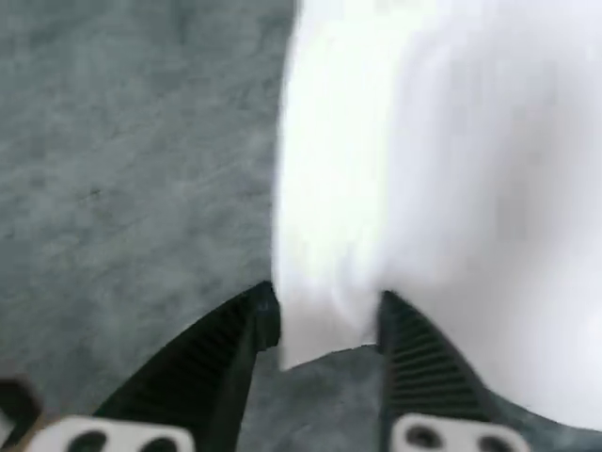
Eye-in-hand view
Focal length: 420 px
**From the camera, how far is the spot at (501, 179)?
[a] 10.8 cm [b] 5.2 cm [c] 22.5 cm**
a

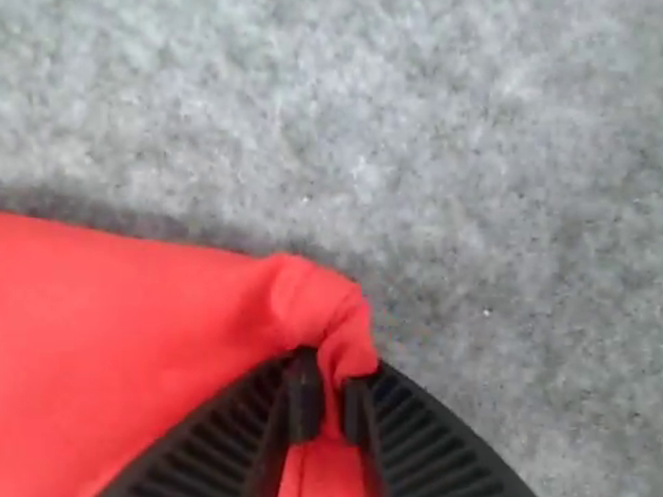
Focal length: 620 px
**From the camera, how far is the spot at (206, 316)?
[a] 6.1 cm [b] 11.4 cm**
b

